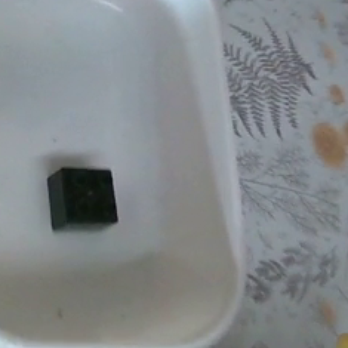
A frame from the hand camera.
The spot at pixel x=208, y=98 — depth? That's 34.4 cm.
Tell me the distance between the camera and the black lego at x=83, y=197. The depth is 31.0 cm.
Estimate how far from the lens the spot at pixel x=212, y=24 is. Approximately 35.1 cm.
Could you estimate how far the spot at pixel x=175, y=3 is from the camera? Its depth is about 37.1 cm.
